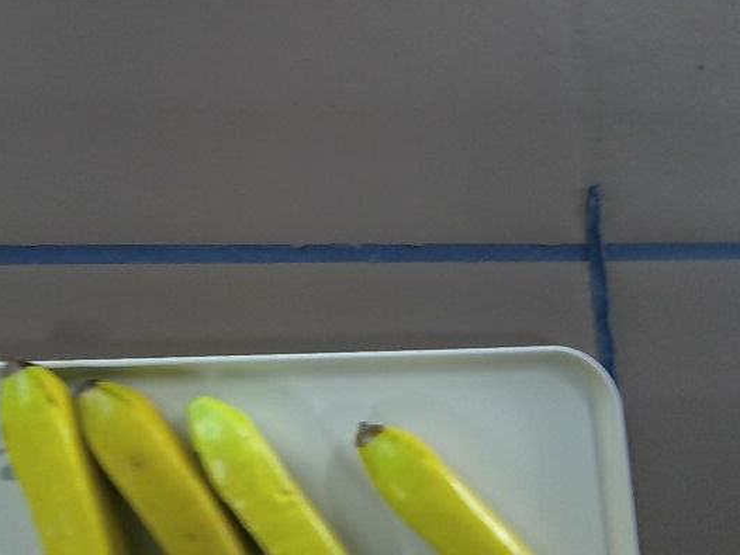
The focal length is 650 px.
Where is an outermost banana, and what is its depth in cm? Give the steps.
Location: (410, 477)
Endpoints: (409, 525), (458, 476)
Apparent size = √((458 − 409)² + (525 − 476)²) = 69 px
Real size ≈ 3.2 cm
Distance from the camera = focal length × real size / apparent size = 650 × 3.2 / 69 = 30.1 cm
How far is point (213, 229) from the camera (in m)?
0.34
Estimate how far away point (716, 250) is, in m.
0.37
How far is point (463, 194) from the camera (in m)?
0.36
